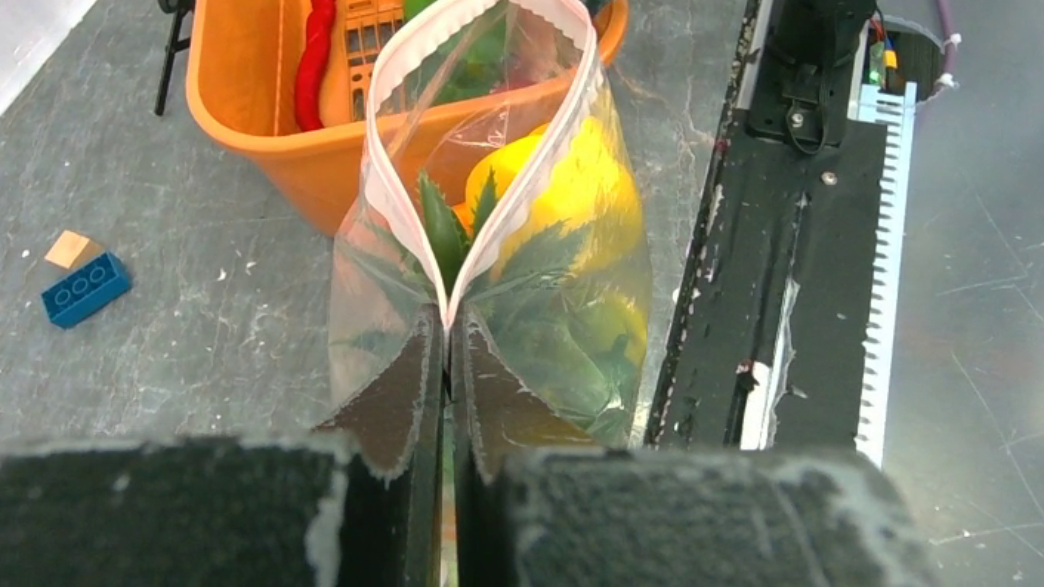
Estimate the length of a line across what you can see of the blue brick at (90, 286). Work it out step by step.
Real span ~ 7.2 cm
Endpoints: (47, 316), (122, 266)
Span in pixels = sqrt((122 - 47)**2 + (316 - 266)**2) = 90 px
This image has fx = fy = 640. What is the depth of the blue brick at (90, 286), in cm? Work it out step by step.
Depth = focal length * real span / span in pixels = 640 * 7.2 / 90 = 51.2 cm
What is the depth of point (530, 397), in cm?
8.9
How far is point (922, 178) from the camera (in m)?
0.465
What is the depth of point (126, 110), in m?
0.643
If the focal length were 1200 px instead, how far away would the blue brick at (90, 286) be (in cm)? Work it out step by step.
Depth = focal length * real span / span in pixels = 1200 * 7.2 / 90 = 96.0 cm
